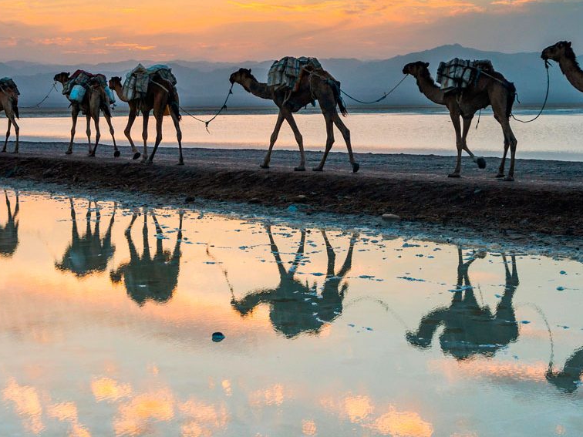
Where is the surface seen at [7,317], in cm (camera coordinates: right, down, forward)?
(-258, 89, 872)

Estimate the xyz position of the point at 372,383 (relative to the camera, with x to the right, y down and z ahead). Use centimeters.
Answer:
(57, 116, 660)

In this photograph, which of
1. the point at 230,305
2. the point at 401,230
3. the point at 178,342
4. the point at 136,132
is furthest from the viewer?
the point at 136,132

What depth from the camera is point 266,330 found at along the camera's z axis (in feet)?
26.9

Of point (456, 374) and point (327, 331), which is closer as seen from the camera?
point (456, 374)

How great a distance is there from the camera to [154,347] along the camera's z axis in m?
7.58

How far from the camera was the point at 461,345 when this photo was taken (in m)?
7.60

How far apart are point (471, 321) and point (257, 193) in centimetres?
977

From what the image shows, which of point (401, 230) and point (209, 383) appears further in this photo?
point (401, 230)

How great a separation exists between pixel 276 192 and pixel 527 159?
9353mm

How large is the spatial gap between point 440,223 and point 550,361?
7.23m

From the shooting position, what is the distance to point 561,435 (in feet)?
18.0

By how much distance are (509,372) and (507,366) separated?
0.53ft

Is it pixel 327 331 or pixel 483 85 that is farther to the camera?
pixel 483 85

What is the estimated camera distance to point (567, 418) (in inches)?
227

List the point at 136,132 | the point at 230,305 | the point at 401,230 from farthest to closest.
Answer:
the point at 136,132 → the point at 401,230 → the point at 230,305

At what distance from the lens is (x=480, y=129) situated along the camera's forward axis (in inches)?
2035

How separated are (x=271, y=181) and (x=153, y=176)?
12.1ft

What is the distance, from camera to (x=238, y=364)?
7.10 meters

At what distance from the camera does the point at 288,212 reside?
16151 mm

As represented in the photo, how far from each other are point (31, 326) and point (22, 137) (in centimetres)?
3586

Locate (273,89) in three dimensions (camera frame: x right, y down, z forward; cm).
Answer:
(-36, -264, 1926)

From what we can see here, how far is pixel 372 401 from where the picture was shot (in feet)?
20.3
